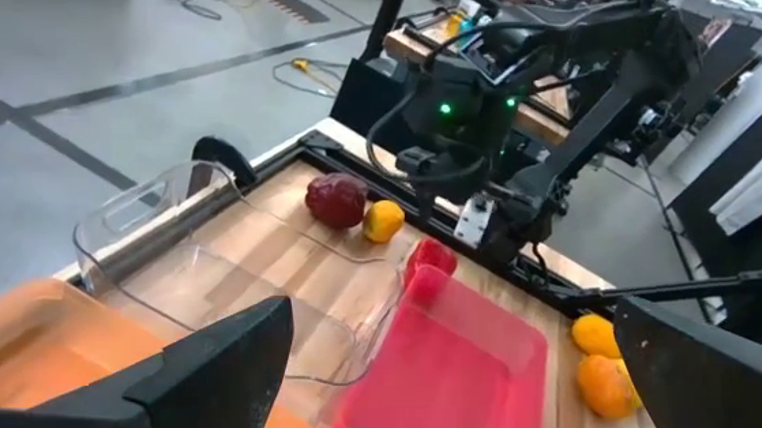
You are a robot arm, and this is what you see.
| the smooth orange bin @ [59, 341] up/down offset (gripper frame) | 14.6 centimeters down. |
| the smooth orange bin @ [59, 341] L-R distance from jaws | 31.0 centimeters to the left. |
| approach-axis distance from the jaw tips to the smooth orange bin @ [59, 341] | 21.6 centimeters. |
